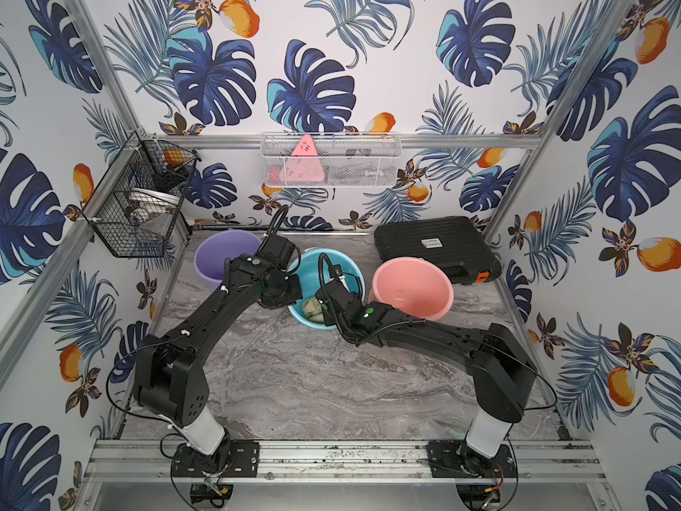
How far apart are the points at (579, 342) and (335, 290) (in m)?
0.675
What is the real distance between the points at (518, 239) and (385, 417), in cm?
75.1
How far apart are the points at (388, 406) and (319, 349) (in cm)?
24.3
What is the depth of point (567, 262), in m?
0.861
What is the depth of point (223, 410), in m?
0.835
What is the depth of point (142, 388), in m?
0.471
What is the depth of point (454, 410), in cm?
83.7
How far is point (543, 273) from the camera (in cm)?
95.8
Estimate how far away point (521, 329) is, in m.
1.035
